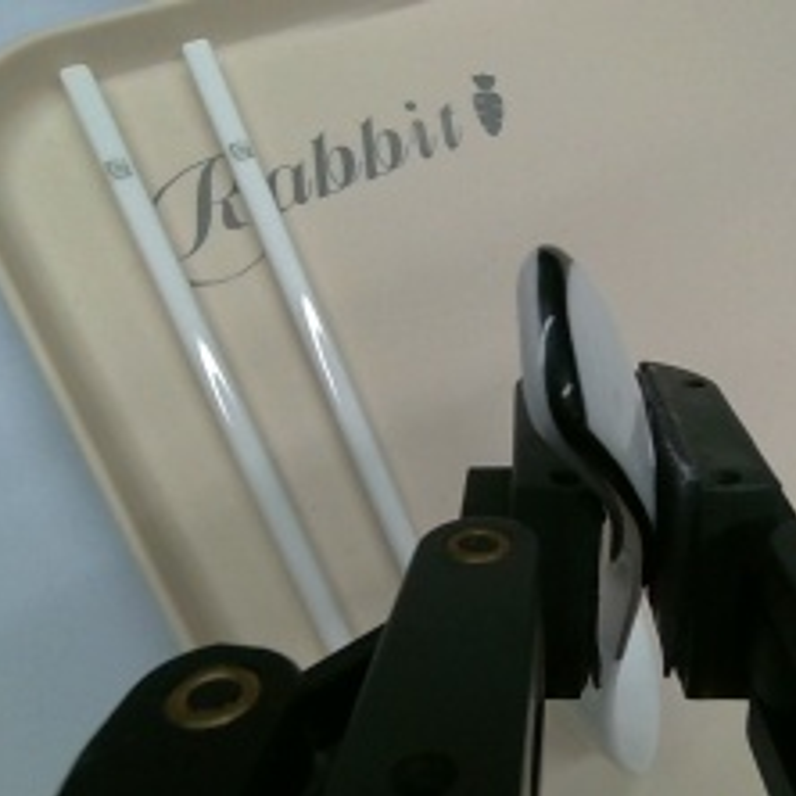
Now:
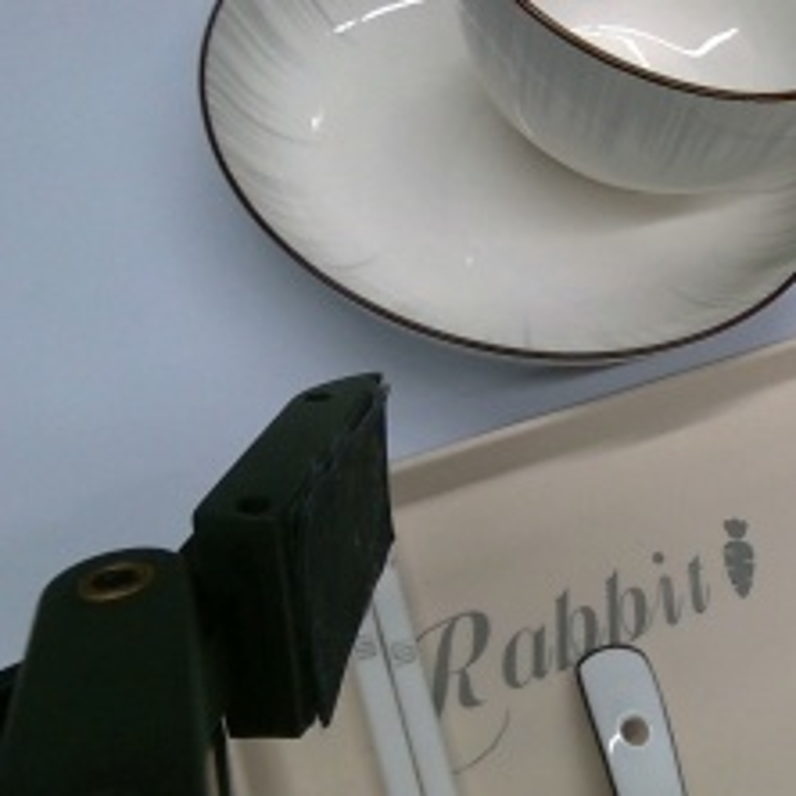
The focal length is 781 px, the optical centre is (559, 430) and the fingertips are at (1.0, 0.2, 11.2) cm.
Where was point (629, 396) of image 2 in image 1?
out of view
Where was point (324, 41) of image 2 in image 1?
out of view
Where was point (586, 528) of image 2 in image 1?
[337, 87]
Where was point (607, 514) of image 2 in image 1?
[357, 71]
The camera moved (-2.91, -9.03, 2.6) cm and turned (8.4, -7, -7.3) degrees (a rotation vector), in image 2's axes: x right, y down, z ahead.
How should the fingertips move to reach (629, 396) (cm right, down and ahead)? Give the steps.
Same point in image 1: out of view, so can't triangulate
Depth: about 20.0 cm
Right of the camera = (x - centre x) * depth / focal length = (629 - 559) * 20.0 / 781 = 1.8 cm
Down from the camera = (y - centre y) * depth / focal length = (396 - 430) * 20.0 / 781 = -0.9 cm
From the fingertips = (right, down, depth) - fingertips = (1.8, -0.9, 20.0) - (1.0, 0.2, 11.2) = (0.8, -1.1, 8.8) cm
Between the fingers? no
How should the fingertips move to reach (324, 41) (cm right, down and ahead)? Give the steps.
Same point in image 1: out of view, so can't triangulate
Depth: about 23.8 cm
Right of the camera: about -7.2 cm
Down from the camera: about -12.0 cm
From the fingertips = (right, down, depth) - fingertips = (-7.2, -12.0, 23.8) - (1.0, 0.2, 11.2) = (-8.2, -12.2, 12.6) cm
Between the fingers? no
